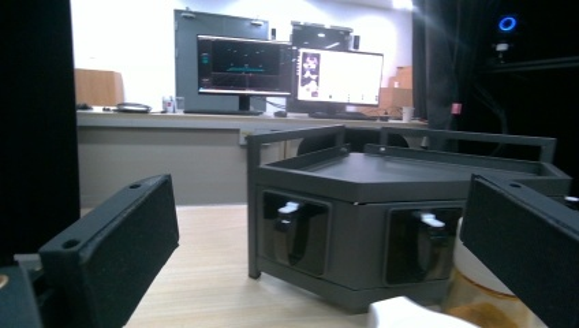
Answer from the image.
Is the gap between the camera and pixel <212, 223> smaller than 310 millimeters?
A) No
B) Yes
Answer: A)
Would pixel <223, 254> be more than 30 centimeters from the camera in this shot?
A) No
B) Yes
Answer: B)
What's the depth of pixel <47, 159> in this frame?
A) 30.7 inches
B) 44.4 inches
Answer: B)
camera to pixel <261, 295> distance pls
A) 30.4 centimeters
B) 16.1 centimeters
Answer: A)
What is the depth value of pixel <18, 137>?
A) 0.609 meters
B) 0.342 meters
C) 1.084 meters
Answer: C)
